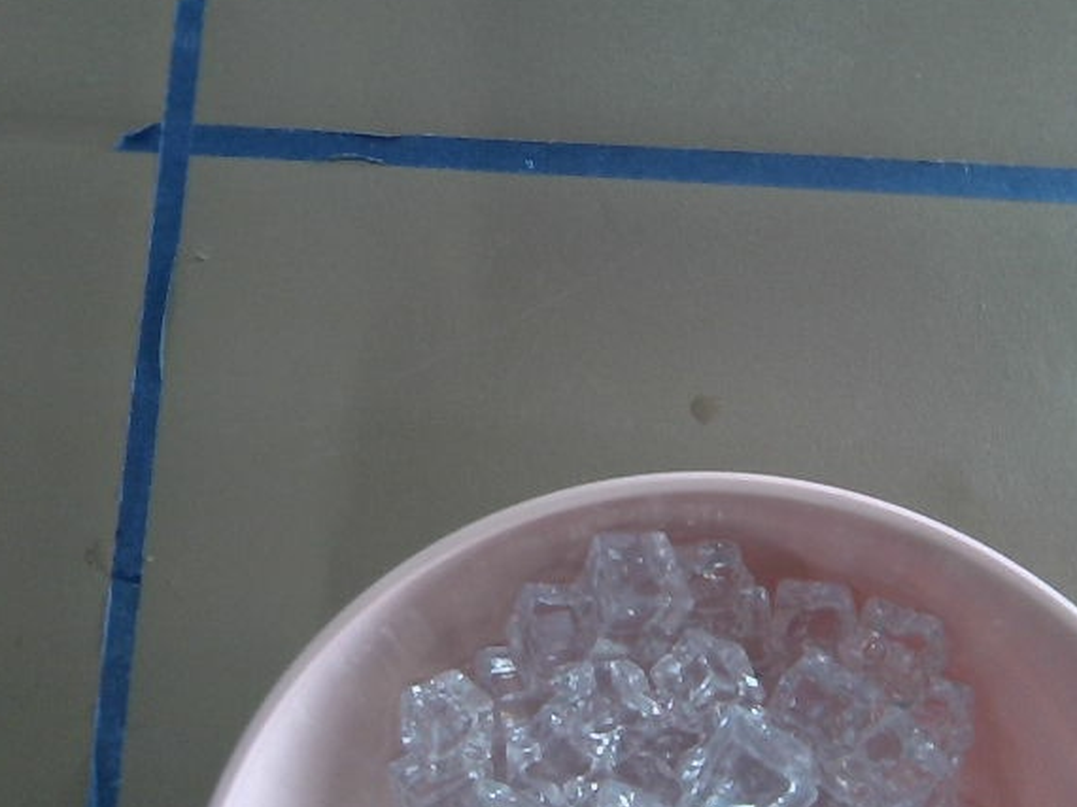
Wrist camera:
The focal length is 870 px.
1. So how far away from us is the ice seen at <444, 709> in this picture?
Close to 0.221 m.
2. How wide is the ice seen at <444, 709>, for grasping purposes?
Something like 0.023 m.
